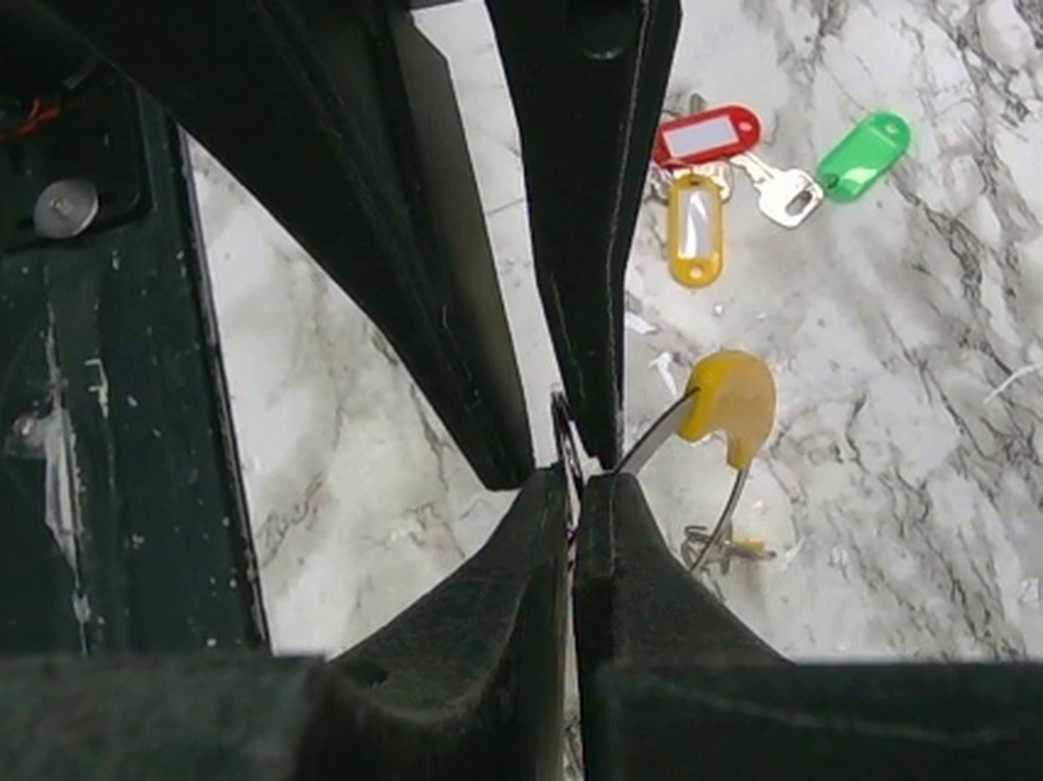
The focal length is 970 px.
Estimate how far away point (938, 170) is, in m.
0.40
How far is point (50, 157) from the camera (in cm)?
44.0
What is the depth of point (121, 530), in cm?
38.4
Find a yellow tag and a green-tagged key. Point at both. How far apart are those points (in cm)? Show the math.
Yellow tag: at (696, 197), depth ≈ 40.2 cm
Green-tagged key: at (870, 153), depth ≈ 40.4 cm
Gap in the image plane ≈ 7.6 cm
Depth gap = 40.4 - 40.2 = 0.2 cm
Straight-line distance = √(gap in the image plane² + depth gap²) = √(7.6² + 0.2²) = 7.6 cm
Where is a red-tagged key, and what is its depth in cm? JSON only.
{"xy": [723, 130], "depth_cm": 41.2}
